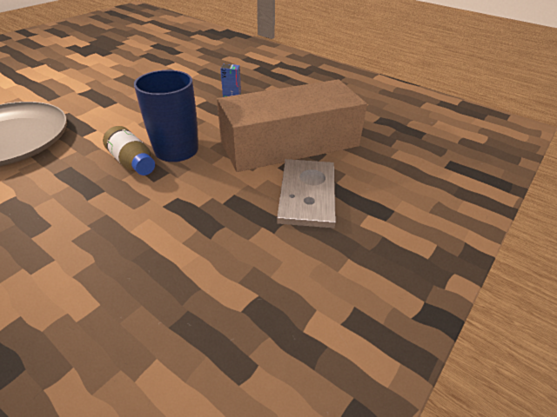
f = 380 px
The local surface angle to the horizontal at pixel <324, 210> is 0°.
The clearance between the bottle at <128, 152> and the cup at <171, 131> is 0.011 m.
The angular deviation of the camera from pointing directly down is 47°.
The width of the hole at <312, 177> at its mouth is 0.038 m.
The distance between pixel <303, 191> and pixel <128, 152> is 0.263 m.
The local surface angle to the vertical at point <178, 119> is 1°.
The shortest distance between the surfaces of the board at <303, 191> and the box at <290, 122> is 0.007 m.
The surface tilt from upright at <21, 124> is 90°.
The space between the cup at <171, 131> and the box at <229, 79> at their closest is 0.128 m.
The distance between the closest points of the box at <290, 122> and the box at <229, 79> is 0.110 m.
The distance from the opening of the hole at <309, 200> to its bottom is 0.009 m.
